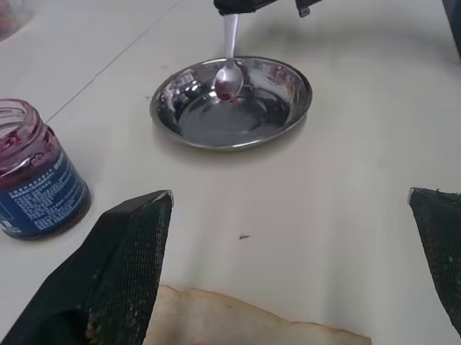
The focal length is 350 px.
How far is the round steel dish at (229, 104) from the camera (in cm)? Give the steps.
True size ≈ 13.6 cm
Edge pixels: (151, 104), (310, 104)
Size in pixels = 310 - 151 = 159 px
Distance from the camera = focal length × true size / size in pixels = 350 × 13.6 / 159 = 29.9 cm
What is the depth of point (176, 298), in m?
0.186
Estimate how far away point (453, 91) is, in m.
0.321
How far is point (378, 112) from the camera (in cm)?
30.6
